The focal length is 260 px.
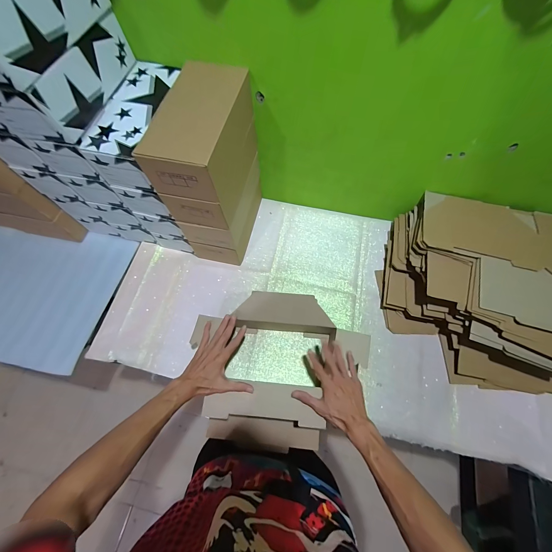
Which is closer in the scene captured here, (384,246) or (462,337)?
(462,337)

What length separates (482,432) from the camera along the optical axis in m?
0.62

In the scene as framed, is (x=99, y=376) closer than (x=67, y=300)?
No

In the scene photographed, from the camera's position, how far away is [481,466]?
99.5 cm

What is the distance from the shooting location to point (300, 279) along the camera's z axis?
2.546ft

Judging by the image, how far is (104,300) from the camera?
29.69 inches

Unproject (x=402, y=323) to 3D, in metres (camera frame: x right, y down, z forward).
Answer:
(0.353, 0.132, 0.717)

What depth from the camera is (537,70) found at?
43.0cm

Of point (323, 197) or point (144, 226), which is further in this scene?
point (323, 197)

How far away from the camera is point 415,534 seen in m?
0.34

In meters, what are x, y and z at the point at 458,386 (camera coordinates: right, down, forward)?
(0.469, 0.283, 0.659)

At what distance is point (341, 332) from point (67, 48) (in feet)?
2.44

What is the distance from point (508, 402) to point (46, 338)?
4.023 feet

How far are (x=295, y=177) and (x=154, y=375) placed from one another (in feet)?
2.22

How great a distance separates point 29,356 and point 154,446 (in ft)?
2.86

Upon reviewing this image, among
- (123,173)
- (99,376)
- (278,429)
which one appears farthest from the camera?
(99,376)

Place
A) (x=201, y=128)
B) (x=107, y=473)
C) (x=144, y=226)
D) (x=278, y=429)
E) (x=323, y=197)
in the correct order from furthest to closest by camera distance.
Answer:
(x=323, y=197)
(x=144, y=226)
(x=278, y=429)
(x=201, y=128)
(x=107, y=473)

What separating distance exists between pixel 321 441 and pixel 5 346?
4.170 ft

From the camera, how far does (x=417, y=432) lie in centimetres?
62.9

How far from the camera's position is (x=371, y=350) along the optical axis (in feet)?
2.30

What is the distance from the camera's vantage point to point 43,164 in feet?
1.82

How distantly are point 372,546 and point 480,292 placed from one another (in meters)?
1.32

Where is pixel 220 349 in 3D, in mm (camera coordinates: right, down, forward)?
(-125, 168, 581)
